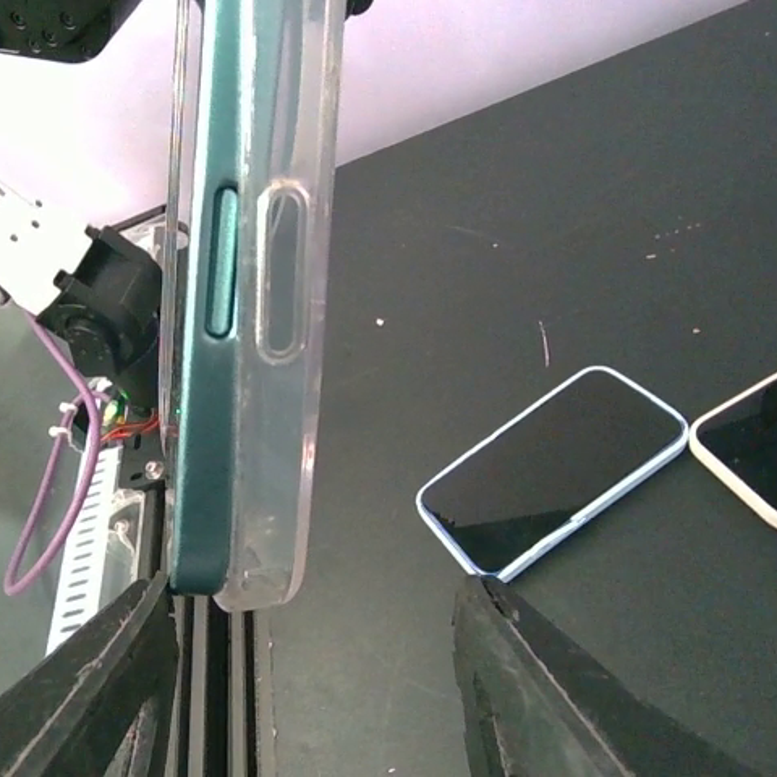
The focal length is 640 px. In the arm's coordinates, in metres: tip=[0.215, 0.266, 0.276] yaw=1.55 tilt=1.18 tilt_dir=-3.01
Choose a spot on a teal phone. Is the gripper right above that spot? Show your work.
Teal phone: at (204, 324)
Going straight down, the gripper lands at: (317, 611)
Offset right in the picture ≈ 0.003 m
Offset up in the picture ≈ 0.017 m
Picture right, in the arm's axes = (cos(yaw), sin(yaw)) = (cos(1.55), sin(1.55)) = (0.021, 1.000)
Picture up, in the arm's axes = (-sin(yaw), cos(yaw)) = (-1.000, 0.021)
Move = offset right × picture right + offset up × picture up = 0.003 × (0.021, 1.000) + 0.017 × (-1.000, 0.021) = (-0.017, 0.003) m
Goal = tip + move = (0.215, 0.266) + (-0.017, 0.003) = (0.198, 0.269) m
Distance to move = √((-0.017)² + 0.003²) = 0.017 m
Lined up (within 0.02 m)? 0.017 < 0.02, so yes
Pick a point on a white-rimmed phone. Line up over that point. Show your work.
White-rimmed phone: at (769, 454)
Going straight down, the gripper lands at: (317, 611)
Offset right in the picture ≈ 0.163 m
Offset up in the picture ≈ 0.156 m
Picture right, in the arm's axes = (cos(yaw), sin(yaw)) = (cos(1.55), sin(1.55)) = (0.021, 1.000)
Picture up, in the arm's axes = (-sin(yaw), cos(yaw)) = (-1.000, 0.021)
Move = offset right × picture right + offset up × picture up = 0.163 × (0.021, 1.000) + 0.156 × (-1.000, 0.021) = (-0.153, 0.166) m
Goal = tip + move = (0.215, 0.266) + (-0.153, 0.166) = (0.062, 0.432) m
Distance to move = √((-0.153)² + 0.166²) = 0.226 m
Lined up already (within 0.02 m)? 0.226 ≥ 0.02, so no
